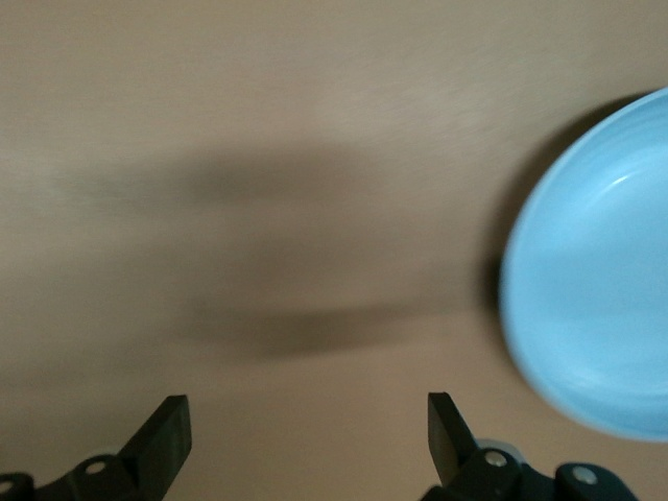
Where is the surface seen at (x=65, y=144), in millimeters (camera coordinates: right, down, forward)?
(-156, -62, 230)

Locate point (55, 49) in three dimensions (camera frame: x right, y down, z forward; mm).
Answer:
(-153, -110, 218)

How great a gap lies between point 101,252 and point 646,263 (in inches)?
12.66

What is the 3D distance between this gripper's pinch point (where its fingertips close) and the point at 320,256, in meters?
0.095

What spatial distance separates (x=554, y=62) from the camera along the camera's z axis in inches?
8.24

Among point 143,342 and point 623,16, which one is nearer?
point 623,16

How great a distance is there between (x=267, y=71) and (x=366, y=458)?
0.250 m

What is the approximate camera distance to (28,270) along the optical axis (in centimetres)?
25.0

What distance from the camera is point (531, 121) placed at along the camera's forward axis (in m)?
0.217

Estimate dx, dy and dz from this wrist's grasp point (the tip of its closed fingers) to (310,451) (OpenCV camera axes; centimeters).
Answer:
(-0.7, 7.5, 10.8)

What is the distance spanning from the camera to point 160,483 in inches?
4.84

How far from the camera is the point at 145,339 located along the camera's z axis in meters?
0.257

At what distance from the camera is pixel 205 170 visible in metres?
0.230

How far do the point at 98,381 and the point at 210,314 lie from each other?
0.308 ft

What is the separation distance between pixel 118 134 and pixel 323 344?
0.172 meters

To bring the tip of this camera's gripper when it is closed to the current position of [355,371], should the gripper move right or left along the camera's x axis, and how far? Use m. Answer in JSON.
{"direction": "right", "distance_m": 0.023}

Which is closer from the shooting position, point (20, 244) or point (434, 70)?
point (434, 70)

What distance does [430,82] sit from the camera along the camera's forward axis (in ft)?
0.705

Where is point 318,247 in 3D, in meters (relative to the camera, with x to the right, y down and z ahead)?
(-0.010, -0.002, 0.238)

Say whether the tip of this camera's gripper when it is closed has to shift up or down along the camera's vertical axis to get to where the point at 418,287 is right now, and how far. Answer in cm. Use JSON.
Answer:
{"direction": "up", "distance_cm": 3.9}

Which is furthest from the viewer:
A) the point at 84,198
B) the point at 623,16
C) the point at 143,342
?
the point at 143,342

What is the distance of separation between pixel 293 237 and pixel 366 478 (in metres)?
0.175

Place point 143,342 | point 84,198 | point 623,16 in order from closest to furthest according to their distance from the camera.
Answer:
point 623,16 → point 84,198 → point 143,342

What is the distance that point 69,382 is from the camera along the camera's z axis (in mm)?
267

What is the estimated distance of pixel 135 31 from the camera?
0.214 m

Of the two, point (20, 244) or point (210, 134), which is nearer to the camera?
point (210, 134)

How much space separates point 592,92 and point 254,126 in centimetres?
18.2
